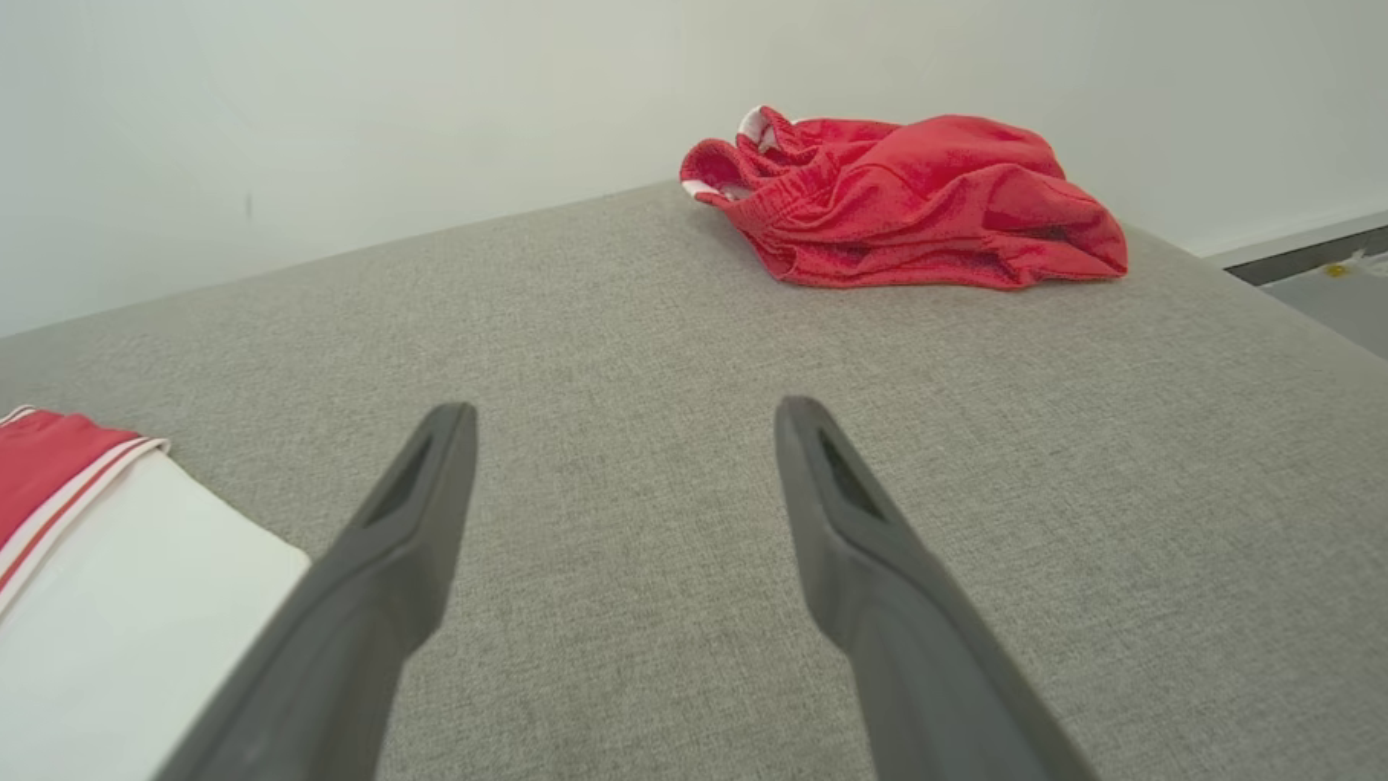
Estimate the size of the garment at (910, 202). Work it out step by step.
True size ≈ 18.6 cm
Opposite edges: (689, 192), (1107, 211)
Apparent size = √((1107 − 689)² + (211 − 192)²) = 418 px
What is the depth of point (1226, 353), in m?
0.271
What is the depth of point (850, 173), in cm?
31.2
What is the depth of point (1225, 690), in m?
0.171
